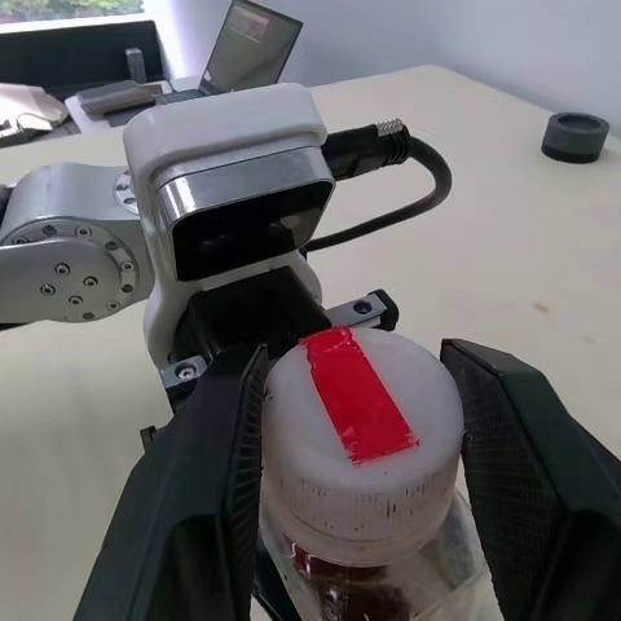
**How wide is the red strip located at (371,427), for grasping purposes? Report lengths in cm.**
1.2cm

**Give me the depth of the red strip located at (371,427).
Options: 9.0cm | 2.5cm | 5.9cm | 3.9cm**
9.0cm

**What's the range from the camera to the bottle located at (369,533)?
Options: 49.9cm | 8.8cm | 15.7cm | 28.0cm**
8.8cm

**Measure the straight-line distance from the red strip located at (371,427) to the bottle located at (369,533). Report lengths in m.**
0.018m

